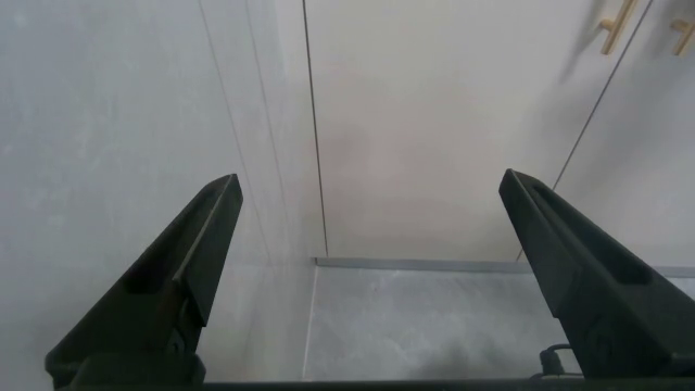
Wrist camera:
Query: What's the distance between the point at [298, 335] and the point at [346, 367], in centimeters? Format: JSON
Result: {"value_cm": 13.4}
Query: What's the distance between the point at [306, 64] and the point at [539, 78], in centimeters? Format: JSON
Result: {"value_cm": 29.8}
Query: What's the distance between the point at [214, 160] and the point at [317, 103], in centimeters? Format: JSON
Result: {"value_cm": 22.4}
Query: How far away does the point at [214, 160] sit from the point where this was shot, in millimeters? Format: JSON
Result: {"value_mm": 281}
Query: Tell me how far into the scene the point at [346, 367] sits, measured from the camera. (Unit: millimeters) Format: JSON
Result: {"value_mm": 689}
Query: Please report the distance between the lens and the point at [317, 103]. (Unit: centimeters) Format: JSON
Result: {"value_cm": 47.2}
